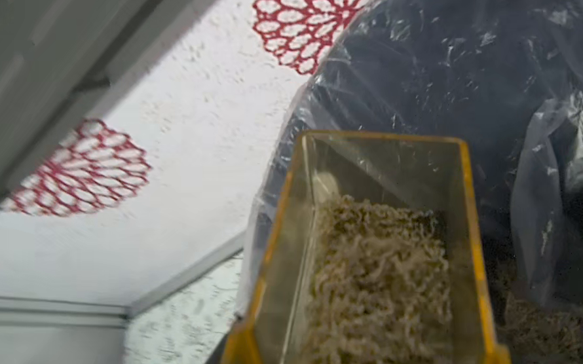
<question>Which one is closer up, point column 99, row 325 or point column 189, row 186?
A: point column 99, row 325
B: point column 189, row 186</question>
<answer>B: point column 189, row 186</answer>
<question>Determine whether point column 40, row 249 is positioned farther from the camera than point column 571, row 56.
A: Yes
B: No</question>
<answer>A: Yes</answer>
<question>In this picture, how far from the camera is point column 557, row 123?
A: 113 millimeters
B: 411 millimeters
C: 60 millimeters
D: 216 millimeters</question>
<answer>D: 216 millimeters</answer>
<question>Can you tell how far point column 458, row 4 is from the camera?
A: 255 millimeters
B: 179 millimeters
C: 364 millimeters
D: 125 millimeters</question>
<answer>B: 179 millimeters</answer>
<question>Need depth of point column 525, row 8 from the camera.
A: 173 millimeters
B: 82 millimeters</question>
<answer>A: 173 millimeters</answer>
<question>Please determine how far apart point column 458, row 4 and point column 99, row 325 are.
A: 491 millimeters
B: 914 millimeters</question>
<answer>B: 914 millimeters</answer>
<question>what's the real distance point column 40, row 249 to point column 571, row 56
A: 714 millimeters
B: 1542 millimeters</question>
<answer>A: 714 millimeters</answer>
